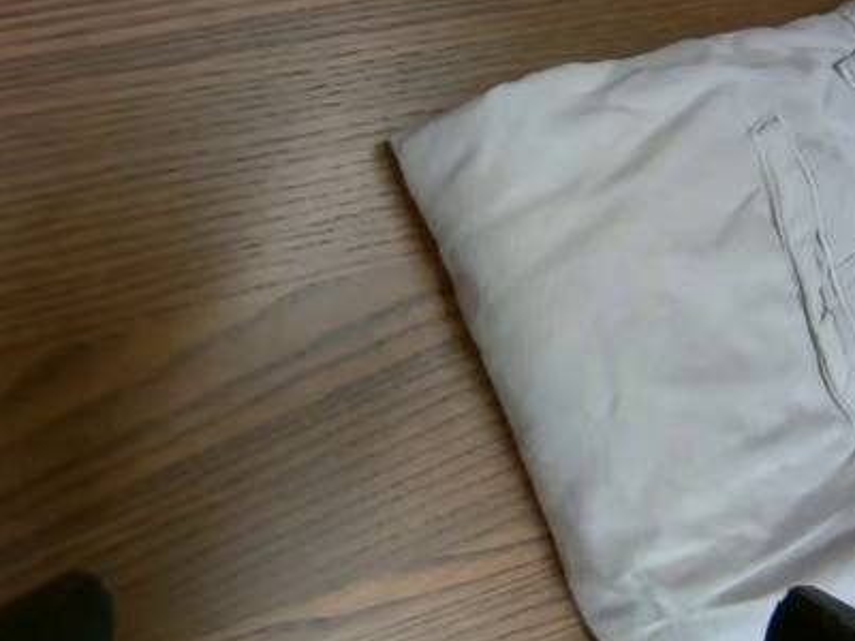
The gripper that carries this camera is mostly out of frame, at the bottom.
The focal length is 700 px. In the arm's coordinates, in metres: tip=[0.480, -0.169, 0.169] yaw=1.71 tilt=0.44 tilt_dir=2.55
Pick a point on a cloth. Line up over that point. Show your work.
Cloth: at (806, 370)
Going straight down, the gripper lands at: (306, 394)
Gap right in the picture ≈ 0.232 m
Gap up in the picture ≈ 0.002 m
Picture right, in the arm's axes = (cos(yaw), sin(yaw)) = (cos(1.71), sin(1.71)) = (-0.139, 0.990)
Picture up, in the arm's axes = (-sin(yaw), cos(yaw)) = (-0.990, -0.139)
Move = gap right × picture right + gap up × picture up = 0.232 × (-0.139, 0.990) + 0.002 × (-0.990, -0.139) = (-0.034, 0.229) m
Goal = tip + move = (0.480, -0.169) + (-0.034, 0.229) = (0.446, 0.060) m
Distance to move = √((-0.034)² + 0.229²) = 0.232 m
Lined up before moving (within 0.02 m)? 0.232 ≥ 0.02, so no
